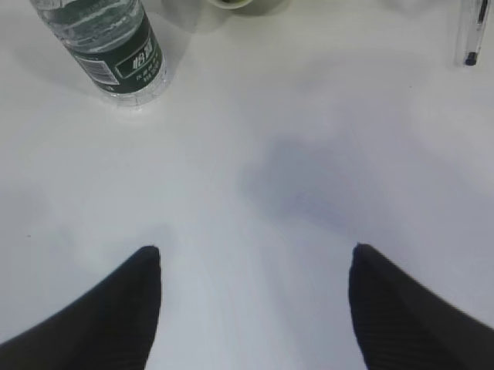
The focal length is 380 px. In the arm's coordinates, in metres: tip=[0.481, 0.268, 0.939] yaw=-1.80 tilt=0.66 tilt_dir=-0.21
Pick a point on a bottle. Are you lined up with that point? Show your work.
Bottle: at (106, 35)
Where the gripper would land if lowered straight down: (253, 280)
Offset right in the picture ≈ -0.089 m
Offset up in the picture ≈ 0.140 m
Picture right, in the arm's axes = (cos(yaw), sin(yaw)) = (cos(-1.80), sin(-1.80)) = (-0.227, -0.974)
Picture up, in the arm's axes = (-sin(yaw), cos(yaw)) = (0.974, -0.227)
Move = offset right × picture right + offset up × picture up = -0.089 × (-0.227, -0.974) + 0.140 × (0.974, -0.227) = (0.157, 0.055) m
New position = tip + move = (0.481, 0.268) + (0.157, 0.055) = (0.638, 0.323) m
Distance to move = √(0.157² + 0.055²) = 0.166 m
Lined up (within 0.02 m)? 0.166 ≥ 0.02, so no
